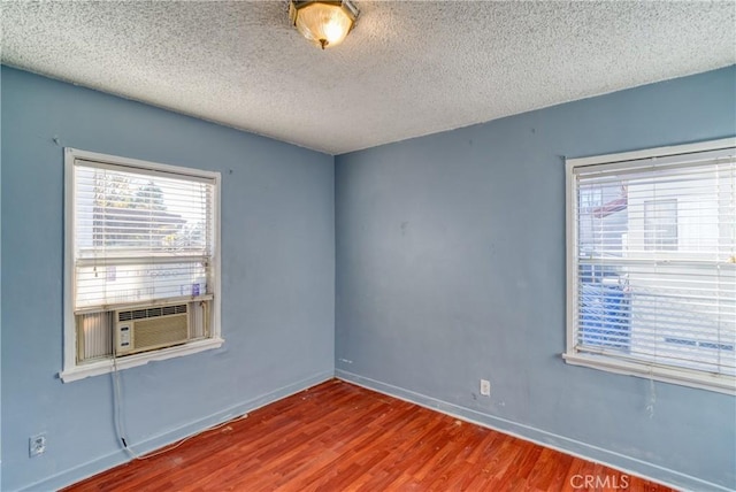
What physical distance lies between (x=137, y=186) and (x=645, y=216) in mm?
3361

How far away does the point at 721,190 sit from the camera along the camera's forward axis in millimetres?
1982

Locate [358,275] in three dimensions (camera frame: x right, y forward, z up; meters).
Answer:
(-0.10, 3.72, -0.31)

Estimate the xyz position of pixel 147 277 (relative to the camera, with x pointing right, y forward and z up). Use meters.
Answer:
(-1.57, 2.50, -0.23)

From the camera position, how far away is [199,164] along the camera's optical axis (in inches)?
109

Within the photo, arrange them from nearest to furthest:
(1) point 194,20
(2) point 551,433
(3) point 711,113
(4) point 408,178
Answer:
(1) point 194,20 → (3) point 711,113 → (2) point 551,433 → (4) point 408,178

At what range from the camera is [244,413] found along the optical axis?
3012 mm

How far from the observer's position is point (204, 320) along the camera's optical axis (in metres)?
2.82

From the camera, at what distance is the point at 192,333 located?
9.00ft

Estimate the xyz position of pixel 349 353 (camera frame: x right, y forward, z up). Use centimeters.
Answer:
(-20, 378, -116)

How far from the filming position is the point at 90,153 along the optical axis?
7.27ft

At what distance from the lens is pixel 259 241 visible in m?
3.18

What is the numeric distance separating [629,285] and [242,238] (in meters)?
2.90

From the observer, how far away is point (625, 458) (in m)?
2.22

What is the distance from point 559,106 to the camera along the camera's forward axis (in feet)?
8.16

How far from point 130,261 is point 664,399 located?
11.6 feet

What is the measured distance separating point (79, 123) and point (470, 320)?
10.1ft

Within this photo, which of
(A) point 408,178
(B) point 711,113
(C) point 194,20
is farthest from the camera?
(A) point 408,178

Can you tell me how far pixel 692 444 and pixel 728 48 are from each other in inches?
85.6

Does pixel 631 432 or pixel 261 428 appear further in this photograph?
pixel 261 428

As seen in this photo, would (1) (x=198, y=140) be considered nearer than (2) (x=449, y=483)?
No

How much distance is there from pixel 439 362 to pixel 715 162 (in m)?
2.29

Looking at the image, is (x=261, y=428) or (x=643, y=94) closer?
(x=643, y=94)
